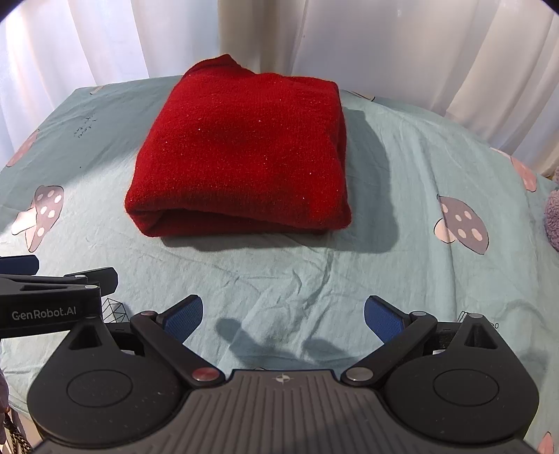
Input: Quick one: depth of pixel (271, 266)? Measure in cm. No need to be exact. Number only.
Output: 24
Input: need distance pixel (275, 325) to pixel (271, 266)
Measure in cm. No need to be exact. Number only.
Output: 6
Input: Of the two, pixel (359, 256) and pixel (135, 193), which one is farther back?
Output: pixel (359, 256)
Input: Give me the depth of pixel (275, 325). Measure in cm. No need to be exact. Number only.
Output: 21
